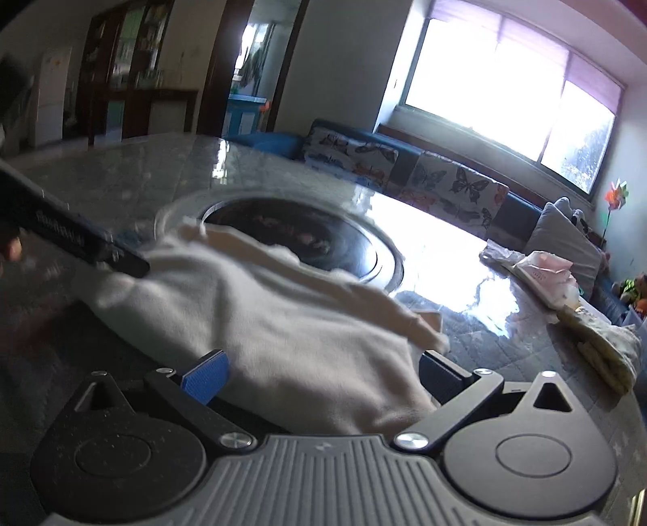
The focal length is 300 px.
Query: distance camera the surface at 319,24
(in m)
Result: ~1.64 m
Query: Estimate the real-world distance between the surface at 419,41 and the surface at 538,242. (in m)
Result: ~2.00 m
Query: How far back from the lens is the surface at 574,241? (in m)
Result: ~1.42 m
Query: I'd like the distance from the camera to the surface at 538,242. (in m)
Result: ~1.53 m
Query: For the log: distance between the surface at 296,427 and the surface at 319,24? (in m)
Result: ~2.49 m
